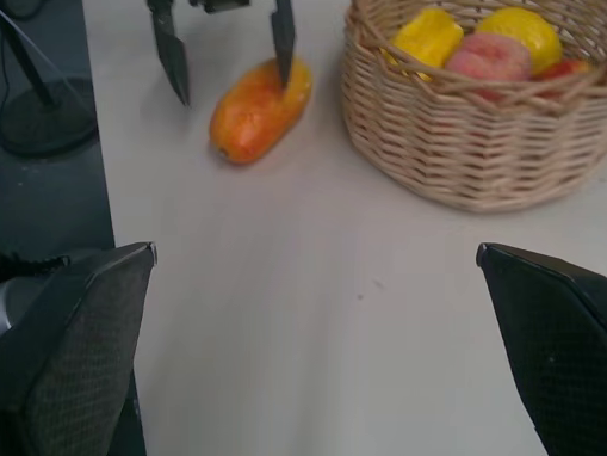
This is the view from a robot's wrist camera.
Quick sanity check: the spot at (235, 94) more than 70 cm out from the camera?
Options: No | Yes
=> No
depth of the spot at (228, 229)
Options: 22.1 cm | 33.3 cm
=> 33.3 cm
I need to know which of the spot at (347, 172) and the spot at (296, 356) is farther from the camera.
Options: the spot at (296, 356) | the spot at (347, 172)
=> the spot at (347, 172)
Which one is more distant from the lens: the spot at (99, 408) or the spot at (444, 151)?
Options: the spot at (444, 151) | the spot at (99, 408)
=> the spot at (444, 151)
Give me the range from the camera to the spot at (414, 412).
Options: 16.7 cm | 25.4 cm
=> 25.4 cm
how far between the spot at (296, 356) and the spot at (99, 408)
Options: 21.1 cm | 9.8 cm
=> 21.1 cm
